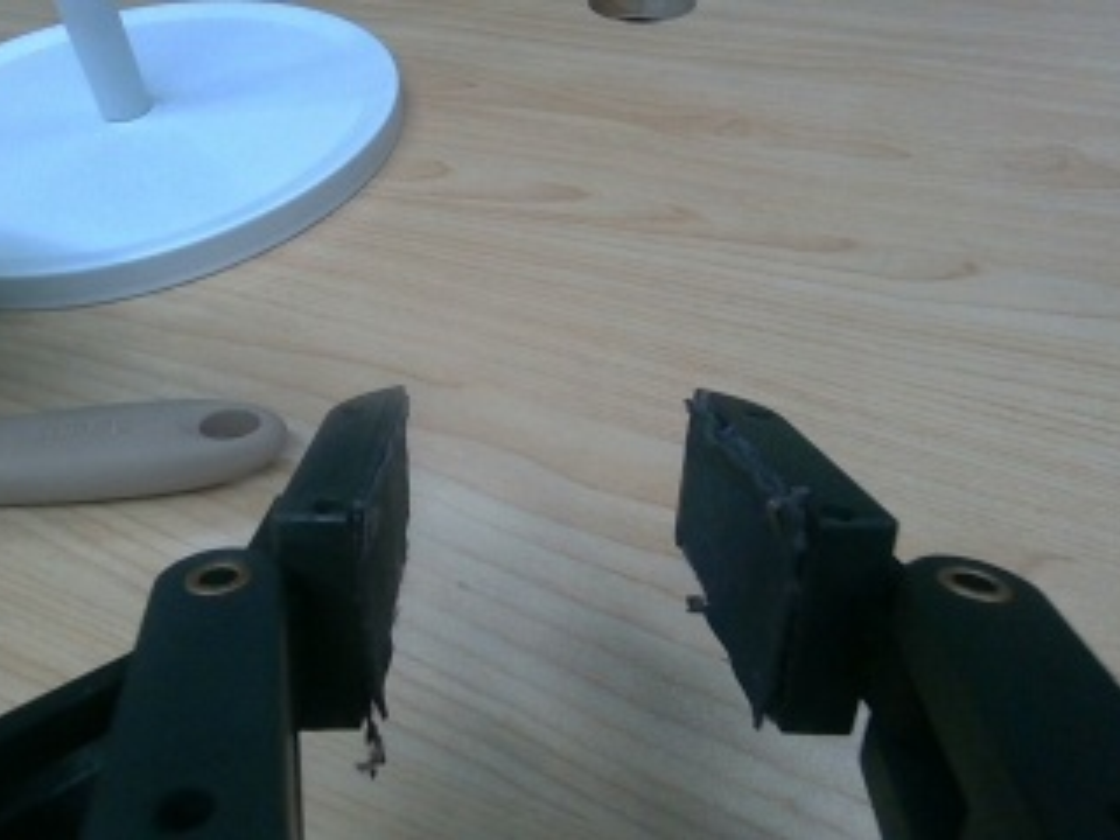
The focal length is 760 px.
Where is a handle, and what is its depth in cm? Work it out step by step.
Pixel: (176, 446)
Edge pixels: (41, 414), (48, 501)
Size in pixels = √((48 − 41)² + (501 − 414)²) = 87 px
True size ≈ 2.1 cm
Depth = focal length × true size ÷ size in pixels = 760 × 2.1 ÷ 87 = 18.3 cm
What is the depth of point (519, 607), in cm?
15.8
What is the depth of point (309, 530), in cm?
7.2
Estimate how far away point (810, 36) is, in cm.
32.6
